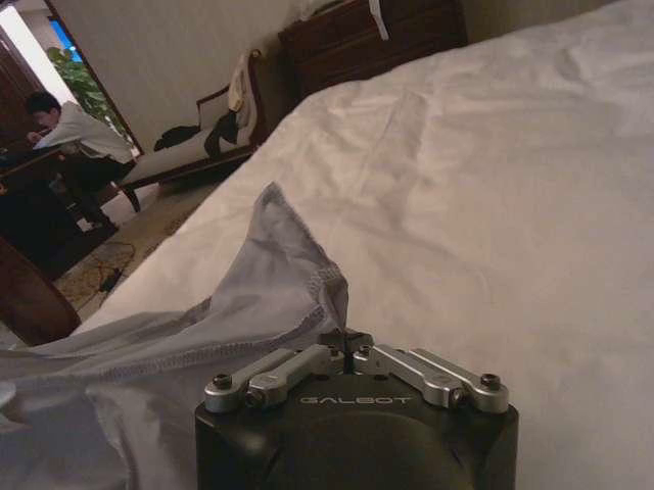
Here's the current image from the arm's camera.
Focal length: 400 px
Question: What's the depth to point (84, 56)? Give it in inches.
Answer: 152.8 in

Question: What's the depth to point (642, 239)? Give it in inches.
Answer: 13.1 in

Question: What's the depth to point (107, 193)? Give it in inches.
Answer: 166.5 in

Question: What's the depth to point (184, 55)? Give it in inches.
Answer: 141.6 in

Question: What's the depth to point (604, 53)? Give it in inches.
Answer: 29.5 in

Question: What's the depth to point (566, 159)? Give it in inches.
Answer: 18.6 in

Question: Looking at this photo, what's the depth of point (562, 132)? Give it in inches.
Answer: 21.2 in

Question: Quick check: how far is point (107, 193) from point (184, 55)? Give it in inches.
Answer: 66.2 in

